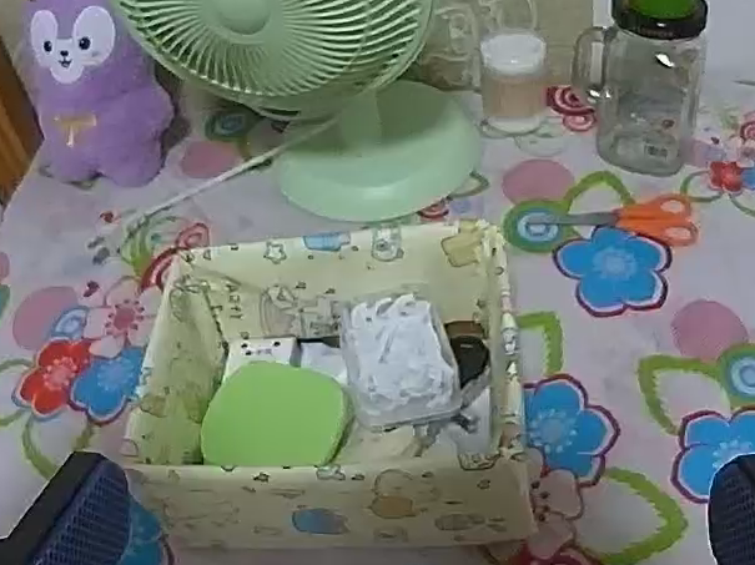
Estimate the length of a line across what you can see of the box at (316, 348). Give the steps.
Actual size ≈ 17.5 cm
Edge pixels: (307, 235), (333, 545)
Apparent size = √((333 - 307)² + (545 - 235)²) = 311 px
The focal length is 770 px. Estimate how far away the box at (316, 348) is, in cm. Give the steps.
Depth = focal length × actual size / apparent size = 770 × 17.5 / 311 = 43.3 cm
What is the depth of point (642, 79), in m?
0.53
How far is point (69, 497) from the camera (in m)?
0.10
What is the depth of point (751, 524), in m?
0.10
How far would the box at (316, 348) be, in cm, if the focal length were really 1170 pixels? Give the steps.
Depth = focal length × actual size / apparent size = 1170 × 17.5 / 311 = 65.8 cm
